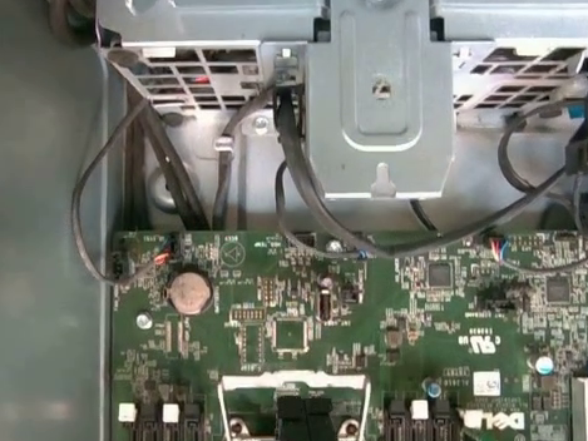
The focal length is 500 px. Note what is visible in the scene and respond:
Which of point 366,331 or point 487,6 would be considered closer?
point 487,6

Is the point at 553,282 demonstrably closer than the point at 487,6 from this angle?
No

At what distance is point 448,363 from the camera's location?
0.246m

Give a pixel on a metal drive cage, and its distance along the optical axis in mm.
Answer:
[378, 41], 169 mm

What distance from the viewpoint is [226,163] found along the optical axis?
10.32 inches

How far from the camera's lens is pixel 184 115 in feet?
0.867

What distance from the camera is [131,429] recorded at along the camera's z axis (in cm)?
23.5

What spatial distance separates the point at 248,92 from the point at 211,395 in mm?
147

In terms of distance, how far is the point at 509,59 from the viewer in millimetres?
191

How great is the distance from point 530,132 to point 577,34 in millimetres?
100

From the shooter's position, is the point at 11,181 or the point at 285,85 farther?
the point at 285,85

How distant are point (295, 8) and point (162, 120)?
118mm

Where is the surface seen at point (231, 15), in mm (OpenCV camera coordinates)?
(-22, -70, 170)

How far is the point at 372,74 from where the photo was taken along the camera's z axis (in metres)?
0.169

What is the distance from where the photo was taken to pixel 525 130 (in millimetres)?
268

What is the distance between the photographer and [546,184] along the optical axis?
0.232 meters

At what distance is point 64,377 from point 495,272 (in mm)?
203

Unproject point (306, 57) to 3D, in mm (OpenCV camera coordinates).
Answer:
(4, -56, 170)
